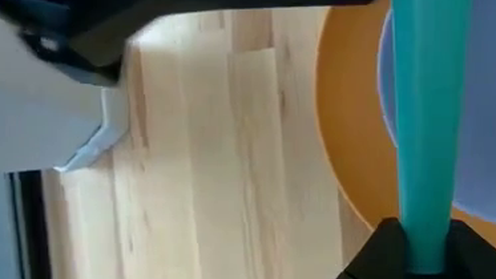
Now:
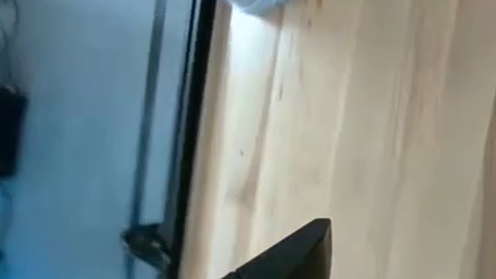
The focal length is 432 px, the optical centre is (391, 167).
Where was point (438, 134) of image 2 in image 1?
[296, 263]
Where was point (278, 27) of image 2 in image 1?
[110, 172]
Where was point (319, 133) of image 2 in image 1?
out of view
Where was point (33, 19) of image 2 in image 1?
out of view
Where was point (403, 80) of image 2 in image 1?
[249, 212]
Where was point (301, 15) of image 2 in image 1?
[131, 159]
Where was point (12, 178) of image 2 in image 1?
out of view
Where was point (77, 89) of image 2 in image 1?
out of view
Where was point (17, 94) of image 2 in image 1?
out of view
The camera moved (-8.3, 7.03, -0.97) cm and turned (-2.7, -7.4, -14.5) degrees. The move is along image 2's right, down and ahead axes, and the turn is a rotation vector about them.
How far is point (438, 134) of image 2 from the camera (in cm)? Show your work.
Same point in image 1: (296, 263)
Lens distortion: small
Corrected for the turn = (296, 263) rotated by (2.7, 7.4, 14.5) degrees = (335, 221)
Disparity in x = 335 - 438 = -103 px
Pixels from centre = 335 - 391 = -56 px
Depth = (focal length · move right - pixels from centre · move ahead) / disparity = (432 · (-8.3) - (-56) · (-0.97)) / (-103) = (-3585.6 - 54.32) / (-103) = -3639.92 / (-103) = 35.3 cm
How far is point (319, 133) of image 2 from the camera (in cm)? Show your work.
Same point in image 1: out of view, so can't triangulate
Estimated depth ≈ 40.8 cm
